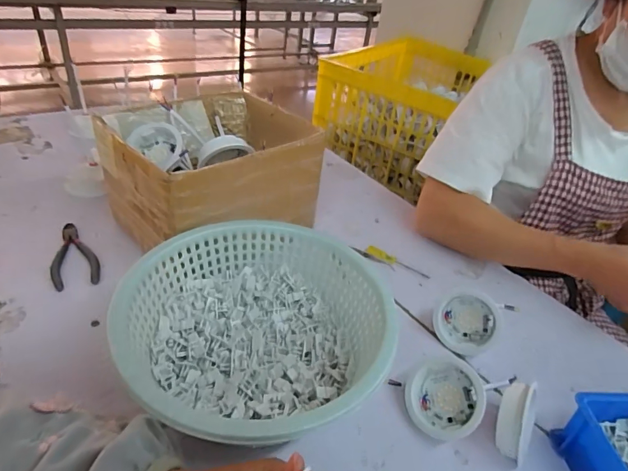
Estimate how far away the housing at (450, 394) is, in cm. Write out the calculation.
Opposite edges: (445, 358), (445, 441)
True span across the line of sight ~ 7.8 cm
Span in pixels = 441 - 358 = 83 px
Focal length ~ 420 px
Depth = focal length * true span / span in pixels = 420 * 7.8 / 83 = 39.5 cm
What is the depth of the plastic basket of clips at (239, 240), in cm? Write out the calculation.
Opposite edges: (107, 331), (398, 331)
True span across the line of sight ~ 27.6 cm
Span in pixels = 398 - 107 = 291 px
Depth = focal length * true span / span in pixels = 420 * 27.6 / 291 = 39.8 cm
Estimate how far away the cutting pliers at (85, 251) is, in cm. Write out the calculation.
Opposite edges: (63, 227), (63, 289)
True span across the line of sight ~ 7.6 cm
Span in pixels = 289 - 227 = 62 px
Depth = focal length * true span / span in pixels = 420 * 7.6 / 62 = 51.5 cm
